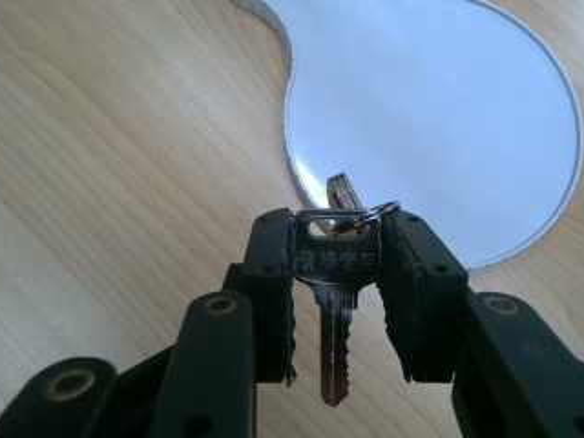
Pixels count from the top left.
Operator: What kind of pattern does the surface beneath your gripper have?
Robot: Light wood grain
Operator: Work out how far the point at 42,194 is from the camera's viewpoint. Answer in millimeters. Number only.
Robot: 228
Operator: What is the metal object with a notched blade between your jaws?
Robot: A key
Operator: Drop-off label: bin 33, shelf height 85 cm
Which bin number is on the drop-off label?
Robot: Bin 33
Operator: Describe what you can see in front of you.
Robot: Two black gripper jaws reach in from the bottom of the view, with metal keys on a small ring between them. Below is a light wood-grain surface, and a flat white object with a rounded, bulb-like outline lies on it toward the upper right.
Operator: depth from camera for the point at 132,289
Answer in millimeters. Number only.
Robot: 217
